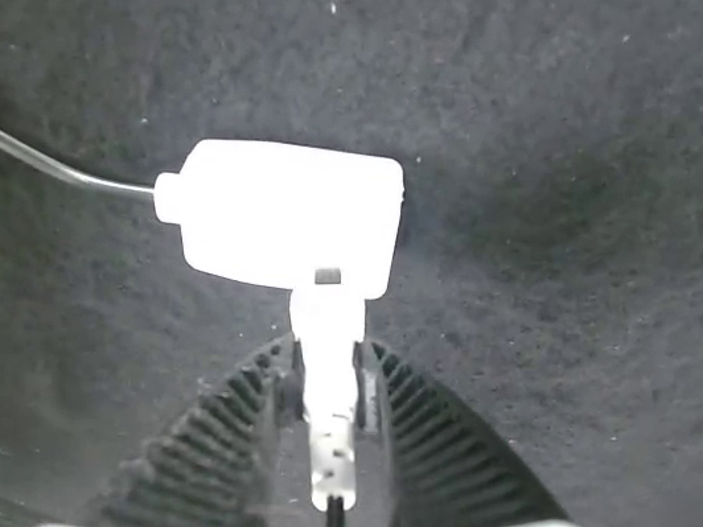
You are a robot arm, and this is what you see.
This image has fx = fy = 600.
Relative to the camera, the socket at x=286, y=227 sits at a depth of 0.133 meters.
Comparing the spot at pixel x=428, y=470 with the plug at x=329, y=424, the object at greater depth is the plug at x=329, y=424.
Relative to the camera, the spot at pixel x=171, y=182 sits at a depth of 0.137 meters.
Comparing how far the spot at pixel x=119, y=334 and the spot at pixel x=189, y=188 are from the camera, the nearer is the spot at pixel x=189, y=188.
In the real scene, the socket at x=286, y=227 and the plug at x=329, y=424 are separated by 0.043 meters, point to point.
